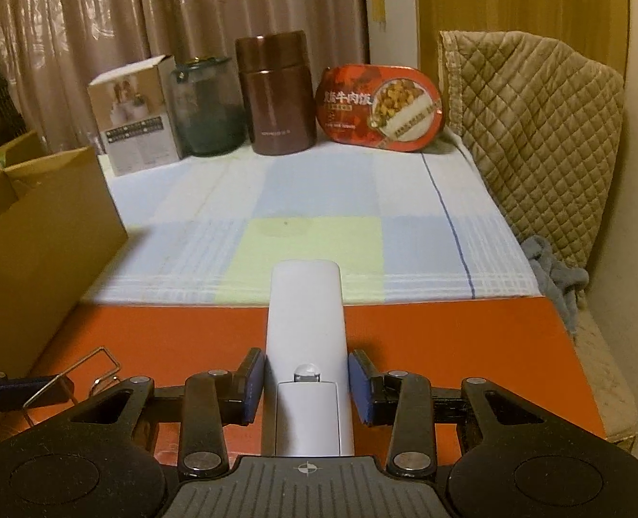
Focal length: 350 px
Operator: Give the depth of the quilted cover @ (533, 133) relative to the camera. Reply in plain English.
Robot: I'd say 54cm.
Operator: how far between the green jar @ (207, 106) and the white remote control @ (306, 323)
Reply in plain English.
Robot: The distance is about 49cm.
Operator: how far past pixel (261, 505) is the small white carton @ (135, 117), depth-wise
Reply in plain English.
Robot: It's 47cm deeper.
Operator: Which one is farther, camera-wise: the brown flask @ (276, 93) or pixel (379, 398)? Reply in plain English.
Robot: the brown flask @ (276, 93)
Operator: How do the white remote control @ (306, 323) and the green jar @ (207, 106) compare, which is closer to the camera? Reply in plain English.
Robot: The white remote control.
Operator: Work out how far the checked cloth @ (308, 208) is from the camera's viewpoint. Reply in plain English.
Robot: The depth is 41cm.
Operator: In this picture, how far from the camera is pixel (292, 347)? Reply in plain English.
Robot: Pixel (292, 347) sits about 15cm away.
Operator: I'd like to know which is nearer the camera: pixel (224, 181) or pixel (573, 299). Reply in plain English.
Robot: Going with pixel (224, 181).
